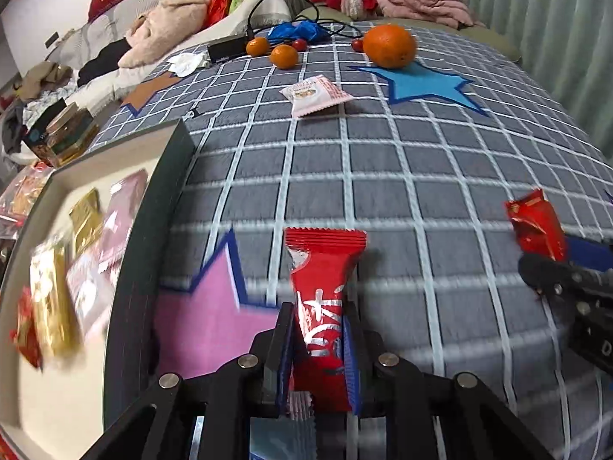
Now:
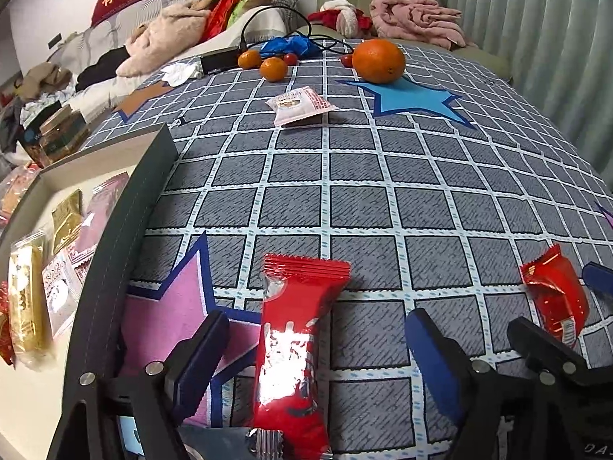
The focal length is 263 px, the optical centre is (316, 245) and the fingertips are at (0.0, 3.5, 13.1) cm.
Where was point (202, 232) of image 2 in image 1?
[229, 227]
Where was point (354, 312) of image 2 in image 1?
[379, 296]
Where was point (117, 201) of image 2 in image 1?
[142, 199]
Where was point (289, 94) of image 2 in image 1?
[304, 84]
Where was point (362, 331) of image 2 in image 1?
[386, 312]
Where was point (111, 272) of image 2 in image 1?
[142, 271]
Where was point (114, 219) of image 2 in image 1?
[141, 217]
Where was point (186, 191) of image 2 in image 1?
[208, 186]
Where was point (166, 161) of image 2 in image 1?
[184, 155]
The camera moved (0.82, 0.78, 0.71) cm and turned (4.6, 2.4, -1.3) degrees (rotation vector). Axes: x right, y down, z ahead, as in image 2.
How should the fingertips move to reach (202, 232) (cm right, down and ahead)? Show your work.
Same point in image 1: (229, 227)
Lens distortion: too large to triangulate
Depth by eye ~ 14.9 cm
Right of the camera ~ -6.9 cm
Down from the camera ~ -0.7 cm
Offset = (right, down, depth) - fingertips = (-6.9, -0.7, 14.9) - (0.0, 3.5, 13.1) = (-6.9, -4.2, 1.8) cm
Is that point where the fingertips would close? no
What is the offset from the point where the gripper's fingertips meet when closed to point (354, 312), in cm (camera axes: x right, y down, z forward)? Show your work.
Same point in image 1: (379, 296)
Lens distortion: too large to triangulate
Depth by eye ~ 12.1 cm
Right of the camera = (x - centre x) * depth / focal length = (354 - 316) * 12.1 / 263 = 1.7 cm
Down from the camera = (y - centre y) * depth / focal length = (312 - 245) * 12.1 / 263 = 3.1 cm
Offset = (right, down, depth) - fingertips = (1.7, 3.1, 12.1) - (0.0, 3.5, 13.1) = (1.7, -0.4, -1.0) cm
Is that point where the fingertips would close? yes
